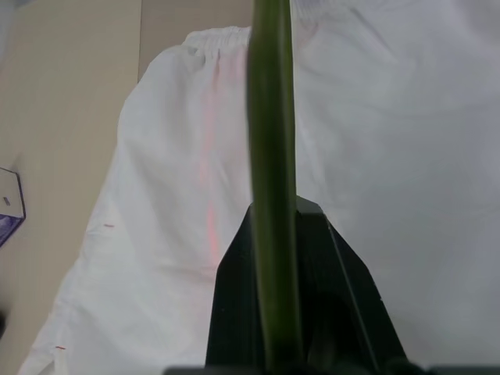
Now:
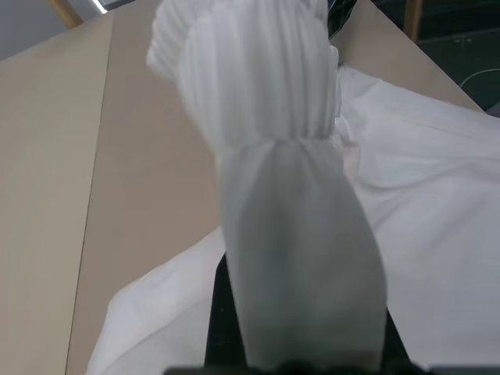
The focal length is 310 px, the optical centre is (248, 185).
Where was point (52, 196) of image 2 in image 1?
[105, 129]
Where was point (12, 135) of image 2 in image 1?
[65, 67]
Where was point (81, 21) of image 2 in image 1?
out of view
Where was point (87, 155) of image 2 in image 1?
[132, 82]
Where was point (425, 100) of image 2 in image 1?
out of view
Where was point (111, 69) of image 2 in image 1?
out of view
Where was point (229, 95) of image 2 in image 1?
moved
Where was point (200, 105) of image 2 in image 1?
moved
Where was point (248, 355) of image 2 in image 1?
on the gripper
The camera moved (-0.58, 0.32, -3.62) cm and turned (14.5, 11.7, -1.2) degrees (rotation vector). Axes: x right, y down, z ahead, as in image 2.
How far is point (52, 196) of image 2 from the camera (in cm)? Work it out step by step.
Same point in image 1: (105, 129)
Lens distortion: small
Corrected for the turn = (105, 129) rotated by (-14.5, -11.7, 1.2) degrees = (23, 202)
Disparity in x = 23 − 52 = -29 px
Pixels from centre = 23 − 248 = -225 px
Depth = (focal length × move right − pixels from centre × move ahead) ÷ disparity = (310 × (-0.58) − (-225) × (-3.62)) ÷ (-29) = (-179.8 − 814.5) ÷ (-29) = -994.3 ÷ (-29) = 34.3 cm
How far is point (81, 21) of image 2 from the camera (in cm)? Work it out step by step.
Same point in image 1: out of view, so can't triangulate
Estimated depth ≈ 64.2 cm
